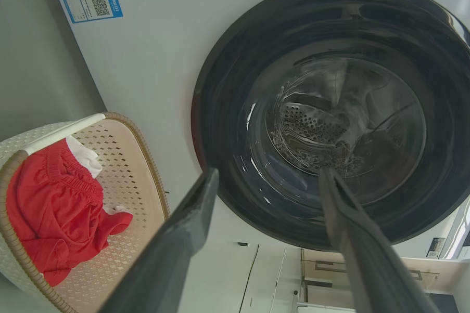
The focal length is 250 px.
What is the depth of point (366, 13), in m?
0.32
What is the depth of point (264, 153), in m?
0.51
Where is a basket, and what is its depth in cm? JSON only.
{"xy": [105, 131], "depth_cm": 42.3}
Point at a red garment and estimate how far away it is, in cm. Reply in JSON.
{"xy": [64, 225], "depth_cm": 38.8}
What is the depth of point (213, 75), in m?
0.39
